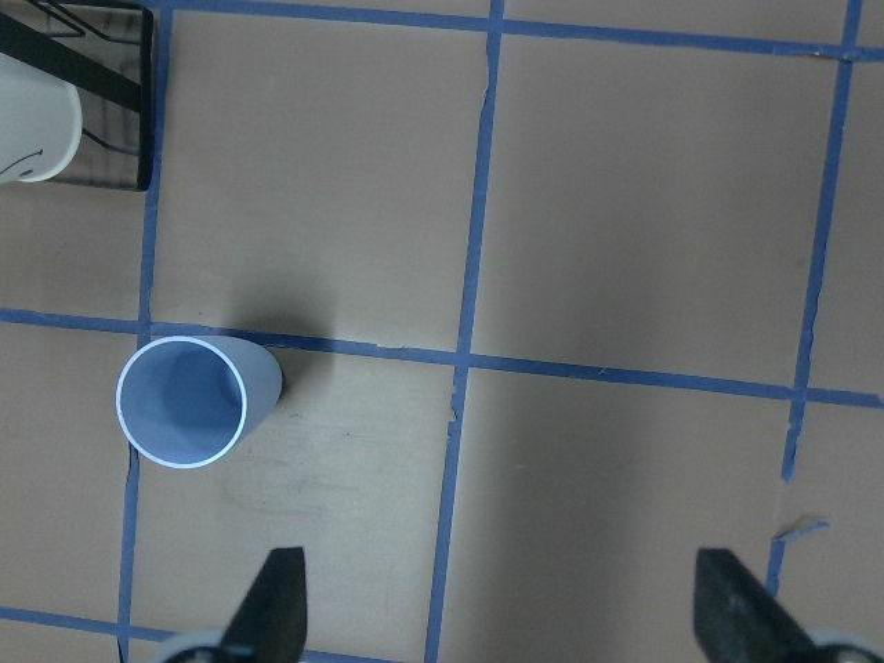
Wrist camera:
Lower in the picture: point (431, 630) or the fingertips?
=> Point (431, 630) is lower in the picture.
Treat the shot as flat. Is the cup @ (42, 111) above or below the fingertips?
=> The cup @ (42, 111) appears above the fingertips in the shot.
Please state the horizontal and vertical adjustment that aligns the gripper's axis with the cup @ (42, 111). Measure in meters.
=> You'd move 0.244 meters left and 0.163 meters up.
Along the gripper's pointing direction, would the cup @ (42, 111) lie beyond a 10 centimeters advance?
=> Yes
